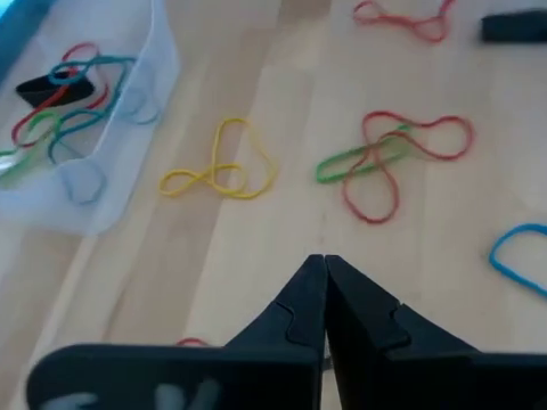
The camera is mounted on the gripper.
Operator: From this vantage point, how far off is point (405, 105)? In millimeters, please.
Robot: 287mm.
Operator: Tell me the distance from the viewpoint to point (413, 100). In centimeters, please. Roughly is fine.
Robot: 29cm.
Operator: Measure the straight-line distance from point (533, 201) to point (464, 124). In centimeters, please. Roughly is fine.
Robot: 7cm.
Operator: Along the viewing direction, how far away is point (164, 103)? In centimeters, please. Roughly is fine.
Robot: 31cm.
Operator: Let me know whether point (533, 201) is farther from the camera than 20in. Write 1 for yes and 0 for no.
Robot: 0
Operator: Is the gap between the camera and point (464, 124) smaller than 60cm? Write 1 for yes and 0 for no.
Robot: 1
